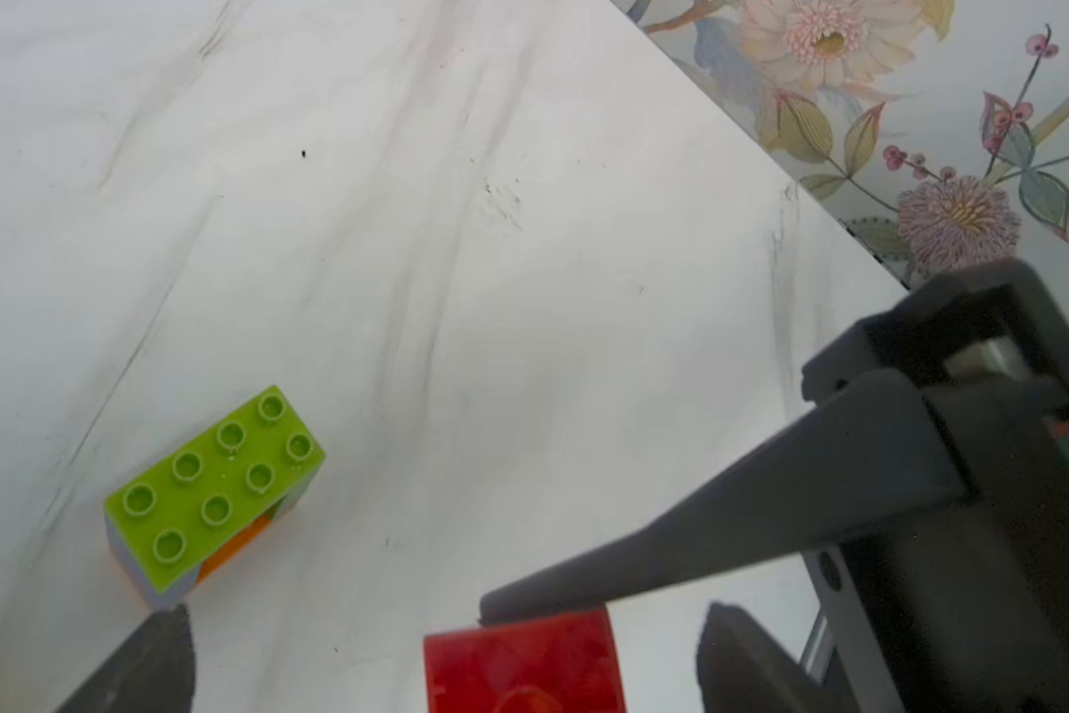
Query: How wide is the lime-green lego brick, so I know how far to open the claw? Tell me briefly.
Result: About 0.032 meters, judging by the image.
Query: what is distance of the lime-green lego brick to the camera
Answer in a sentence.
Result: The camera is 0.211 meters from the lime-green lego brick.
